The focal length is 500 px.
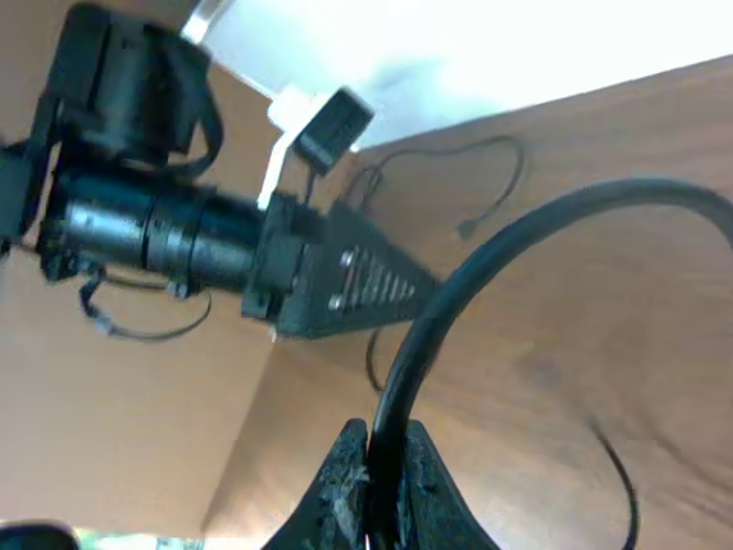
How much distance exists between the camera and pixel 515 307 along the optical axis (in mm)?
547

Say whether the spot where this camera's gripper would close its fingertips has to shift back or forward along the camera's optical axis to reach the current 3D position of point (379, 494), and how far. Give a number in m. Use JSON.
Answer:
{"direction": "back", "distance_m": 0.030}

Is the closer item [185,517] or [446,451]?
[446,451]

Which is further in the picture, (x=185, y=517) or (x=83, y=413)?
(x=185, y=517)

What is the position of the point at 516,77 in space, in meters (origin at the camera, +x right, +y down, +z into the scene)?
(0.192, -0.251, 0.620)

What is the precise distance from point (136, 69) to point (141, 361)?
72.0cm

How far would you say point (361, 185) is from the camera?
38.02 inches

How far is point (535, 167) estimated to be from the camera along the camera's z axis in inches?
23.98

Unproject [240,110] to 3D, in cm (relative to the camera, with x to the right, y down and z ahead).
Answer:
(-23.2, -30.4, 92.2)

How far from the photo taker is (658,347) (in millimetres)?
408

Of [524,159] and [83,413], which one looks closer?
[524,159]

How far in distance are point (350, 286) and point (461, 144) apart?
58.1 centimetres

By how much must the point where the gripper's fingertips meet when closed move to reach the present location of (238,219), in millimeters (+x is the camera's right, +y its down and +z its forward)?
(-68, -63, 160)

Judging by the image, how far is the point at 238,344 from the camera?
94.7cm

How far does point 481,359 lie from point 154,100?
1.409 feet

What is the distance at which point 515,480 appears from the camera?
466 mm

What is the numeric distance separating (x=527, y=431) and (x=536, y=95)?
425 millimetres

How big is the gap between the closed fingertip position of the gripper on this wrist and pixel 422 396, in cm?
53.1

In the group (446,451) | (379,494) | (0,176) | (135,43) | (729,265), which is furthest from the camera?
(446,451)

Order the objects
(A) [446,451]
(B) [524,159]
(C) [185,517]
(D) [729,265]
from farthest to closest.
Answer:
(C) [185,517], (B) [524,159], (A) [446,451], (D) [729,265]

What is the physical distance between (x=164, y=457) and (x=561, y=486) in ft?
2.342

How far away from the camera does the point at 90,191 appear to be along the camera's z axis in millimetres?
241

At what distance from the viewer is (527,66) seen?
59.4cm

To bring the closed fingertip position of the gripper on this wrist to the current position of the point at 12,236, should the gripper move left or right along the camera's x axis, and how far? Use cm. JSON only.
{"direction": "left", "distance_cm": 15.8}

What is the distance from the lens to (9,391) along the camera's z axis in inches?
29.97

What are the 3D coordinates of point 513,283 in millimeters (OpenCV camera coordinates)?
(169, 10, 562)

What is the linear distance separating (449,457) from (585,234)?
0.918 feet
